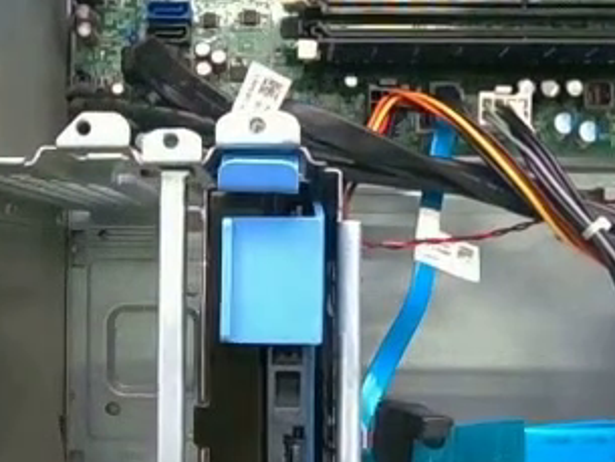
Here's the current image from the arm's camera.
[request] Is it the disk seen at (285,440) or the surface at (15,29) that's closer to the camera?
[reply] The disk seen at (285,440)
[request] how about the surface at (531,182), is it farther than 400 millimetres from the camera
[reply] No
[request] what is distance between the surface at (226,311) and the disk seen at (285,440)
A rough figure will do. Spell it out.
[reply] Thirty-one millimetres
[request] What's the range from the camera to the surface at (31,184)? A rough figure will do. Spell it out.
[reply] Two hundred fourteen millimetres
